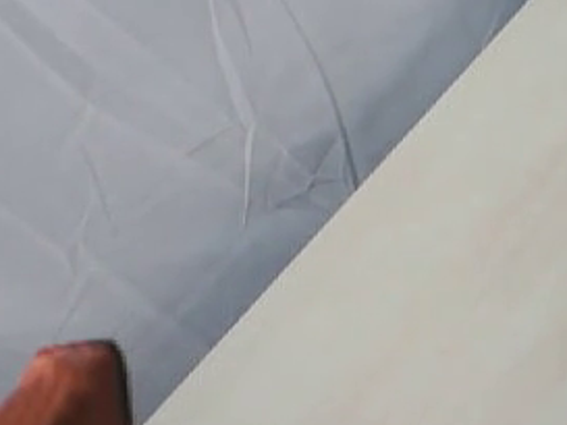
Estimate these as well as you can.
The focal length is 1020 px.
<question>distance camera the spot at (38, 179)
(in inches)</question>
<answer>~28.2 inches.</answer>
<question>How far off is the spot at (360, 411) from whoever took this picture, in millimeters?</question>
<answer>~566 millimeters.</answer>
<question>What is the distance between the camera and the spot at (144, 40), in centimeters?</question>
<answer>~70.8 centimeters.</answer>
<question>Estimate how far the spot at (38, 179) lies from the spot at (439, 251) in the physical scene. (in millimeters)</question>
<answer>~286 millimeters.</answer>
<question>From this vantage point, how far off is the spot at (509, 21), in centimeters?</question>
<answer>~72.9 centimeters.</answer>
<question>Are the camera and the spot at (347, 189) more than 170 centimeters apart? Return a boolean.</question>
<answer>False</answer>
